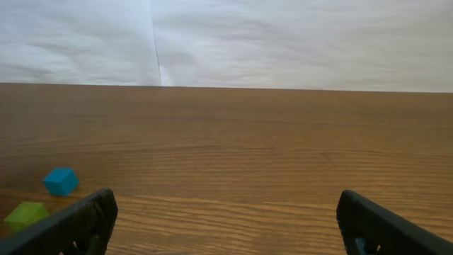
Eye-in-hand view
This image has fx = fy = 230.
[request] Want the small green cube at 30,212 closer to the image centre? Push it from which side, left or right?
(A) left (B) right
[reply] (A) left
[request] To keep clear of the small green cube at 30,212, which way should the gripper head, right or left, from the camera's view?
(A) right (B) left
[reply] (A) right
[request] From the wrist camera's view, which side of the small blue plastic cube at 60,180 faces toward the gripper: left or right?
(A) left (B) right
[reply] (B) right
[request] If the small blue plastic cube at 60,180 were pushed sideways toward the image's nearest edge, would it go left or right?
(A) right (B) left
[reply] (B) left
